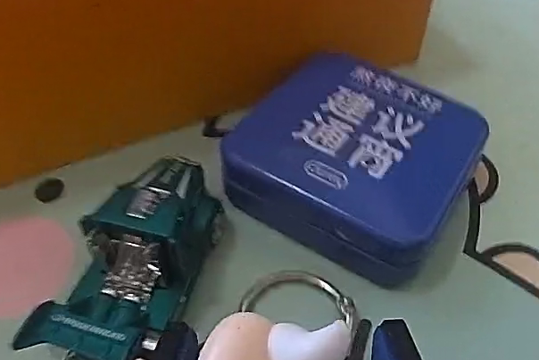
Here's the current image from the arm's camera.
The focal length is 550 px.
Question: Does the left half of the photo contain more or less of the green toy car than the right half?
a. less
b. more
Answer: b.

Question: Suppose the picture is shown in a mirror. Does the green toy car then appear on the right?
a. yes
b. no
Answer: a.

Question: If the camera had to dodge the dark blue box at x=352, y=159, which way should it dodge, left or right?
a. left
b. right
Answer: a.

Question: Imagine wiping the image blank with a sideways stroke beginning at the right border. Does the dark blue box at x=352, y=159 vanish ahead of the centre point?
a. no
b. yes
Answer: b.

